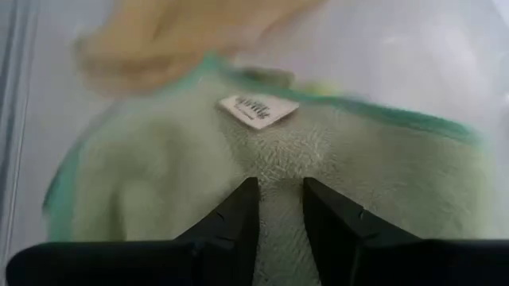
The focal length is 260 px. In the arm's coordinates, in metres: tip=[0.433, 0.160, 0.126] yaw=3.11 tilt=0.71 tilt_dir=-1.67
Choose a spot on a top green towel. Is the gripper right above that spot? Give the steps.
Top green towel: at (262, 151)
Spot straight below the gripper: (282, 188)
Error right in the picture: about -0.009 m
Error up in the picture: about 0.018 m
Picture right, in the arm's axes = (cos(yaw), sin(yaw)) = (cos(3.11), sin(3.11)) = (-1.000, 0.032)
Picture up, in the arm's axes = (-sin(yaw), cos(yaw)) = (-0.032, -1.000)
Move = error right * picture right + error up * picture up = -0.009 * (-1.000, 0.032) + 0.018 * (-0.032, -1.000) = (0.008, -0.018) m
Target = tip + move = (0.433, 0.160) + (0.008, -0.018) = (0.441, 0.142) m
Distance to move = sqrt(0.008^2 + (-0.018)^2) = 0.01970 m
Lined up (within 0.02 m)? 0.01970 < 0.02, so yes
